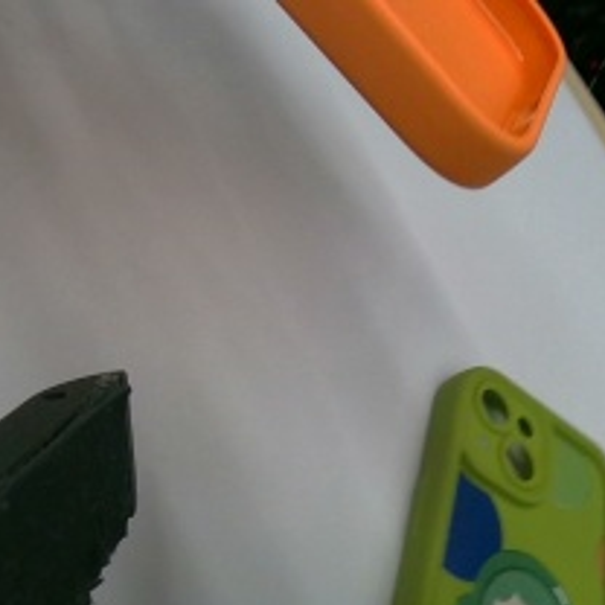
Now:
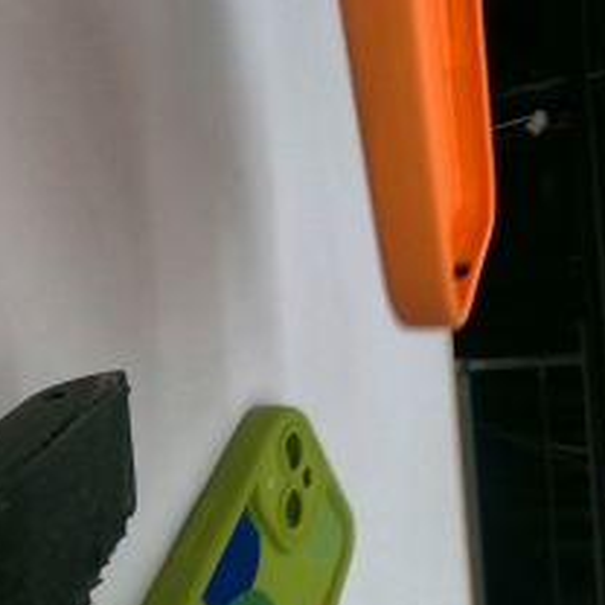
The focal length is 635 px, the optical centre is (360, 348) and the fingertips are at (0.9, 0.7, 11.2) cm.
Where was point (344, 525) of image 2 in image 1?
[596, 462]
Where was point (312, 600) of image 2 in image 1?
[587, 547]
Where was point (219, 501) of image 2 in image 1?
[432, 476]
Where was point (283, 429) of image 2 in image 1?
[474, 388]
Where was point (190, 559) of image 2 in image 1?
[421, 535]
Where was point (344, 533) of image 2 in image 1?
[601, 471]
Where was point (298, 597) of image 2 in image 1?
[566, 547]
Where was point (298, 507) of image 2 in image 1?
[526, 458]
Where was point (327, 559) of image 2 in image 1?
[589, 502]
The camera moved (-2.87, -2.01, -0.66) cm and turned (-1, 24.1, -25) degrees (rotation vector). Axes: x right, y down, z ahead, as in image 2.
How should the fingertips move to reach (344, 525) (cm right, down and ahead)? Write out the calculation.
Match in image 1: (596, 462)
Lens distortion: small
With the camera's turn undone = (596, 462) rotated by (1, -24.1, 25) degrees = (263, 474)
Disparity in x = 263 - 344 = -81 px
Pixels from centre = 263 - 360 = -97 px
Depth = (focal length × move right - pixels from centre × move ahead) / disparity = (635 × (-2.87) - (-97) × (-0.66)) / (-81) = (-1822.45 - 64.02) / (-81) = -1886.47 / (-81) = 23.3 cm
Right of the camera = (x - centre x) × depth / focal length = (344 - 360) × 23.3 / 635 = -0.6 cm
Down from the camera = (y - centre y) × depth / focal length = (525 - 348) × 23.3 / 635 = 6.5 cm
Offset = (right, down, depth) - fingertips = (-0.6, 6.5, 23.3) - (0.9, 0.7, 11.2) = (-1.5, 5.8, 12.1) cm
Would the fingertips close on that exact spot? no
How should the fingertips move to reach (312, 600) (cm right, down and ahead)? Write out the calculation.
Match in image 1: (587, 547)
Lens distortion: small
With the camera's turn undone = (587, 547) rotated by (1, -24.1, 25) degrees = (220, 547)
Disparity in x = 220 - 312 = -92 px
Pixels from centre = 220 - 360 = -140 px
Depth = (focal length × move right - pixels from centre × move ahead) / disparity = (635 × (-2.87) - (-140) × (-0.66)) / (-92) = (-1822.45 - 92.4) / (-92) = -1914.85 / (-92) = 20.8 cm
Right of the camera = (x - centre x) × depth / focal length = (312 - 360) × 20.8 / 635 = -1.6 cm
Down from the camera = (y - centre y) × depth / focal length = (600 - 348) × 20.8 / 635 = 8.3 cm
Offset = (right, down, depth) - fingertips = (-1.6, 8.3, 20.8) - (0.9, 0.7, 11.2) = (-2.5, 7.6, 9.6) cm
Would the fingertips close on that exact spot? no
